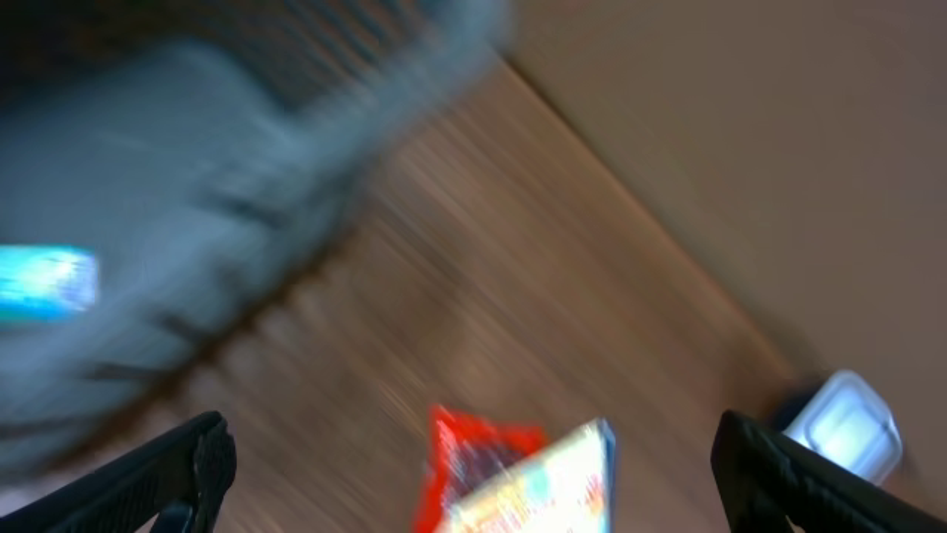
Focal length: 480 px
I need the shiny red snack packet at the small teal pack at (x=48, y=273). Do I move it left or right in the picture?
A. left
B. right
A.

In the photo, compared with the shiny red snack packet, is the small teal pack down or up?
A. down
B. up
B.

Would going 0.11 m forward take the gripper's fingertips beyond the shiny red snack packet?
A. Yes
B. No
B.

